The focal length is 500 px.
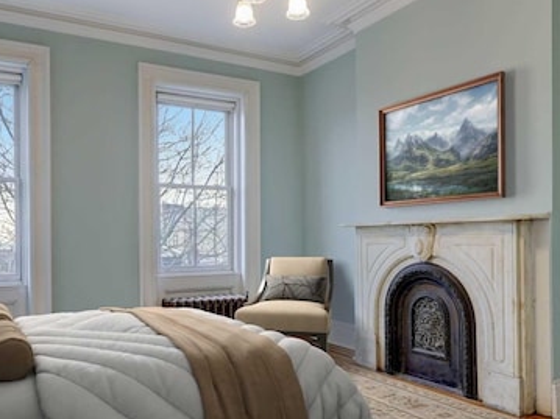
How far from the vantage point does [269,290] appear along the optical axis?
4.47 metres

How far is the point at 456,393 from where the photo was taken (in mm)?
3421

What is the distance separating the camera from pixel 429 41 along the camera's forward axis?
3.88m

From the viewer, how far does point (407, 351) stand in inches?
152

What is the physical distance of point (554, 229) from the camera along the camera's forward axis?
10.1 feet

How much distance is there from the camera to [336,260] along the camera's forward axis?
16.5ft

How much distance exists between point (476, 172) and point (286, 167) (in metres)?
2.34

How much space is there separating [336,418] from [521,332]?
1575mm

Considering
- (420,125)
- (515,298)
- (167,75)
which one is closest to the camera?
(515,298)

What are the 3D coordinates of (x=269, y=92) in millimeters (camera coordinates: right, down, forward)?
(-127, -1220, 5394)

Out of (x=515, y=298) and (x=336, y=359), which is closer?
(x=515, y=298)

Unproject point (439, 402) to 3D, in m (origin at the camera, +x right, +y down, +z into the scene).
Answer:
(1.01, 1.24, 3.19)

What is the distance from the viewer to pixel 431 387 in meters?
3.59

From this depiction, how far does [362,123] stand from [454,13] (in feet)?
3.62

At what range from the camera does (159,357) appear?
1.89 m

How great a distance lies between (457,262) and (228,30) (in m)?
2.88

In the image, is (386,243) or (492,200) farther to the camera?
(386,243)

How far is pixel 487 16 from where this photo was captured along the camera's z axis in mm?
3509

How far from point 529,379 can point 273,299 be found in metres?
2.08

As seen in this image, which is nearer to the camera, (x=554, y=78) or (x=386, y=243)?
(x=554, y=78)

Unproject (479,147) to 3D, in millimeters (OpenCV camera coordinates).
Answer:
(1327, -408, 3490)

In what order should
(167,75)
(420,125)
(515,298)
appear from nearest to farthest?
(515,298) < (420,125) < (167,75)

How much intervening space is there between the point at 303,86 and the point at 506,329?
3397mm
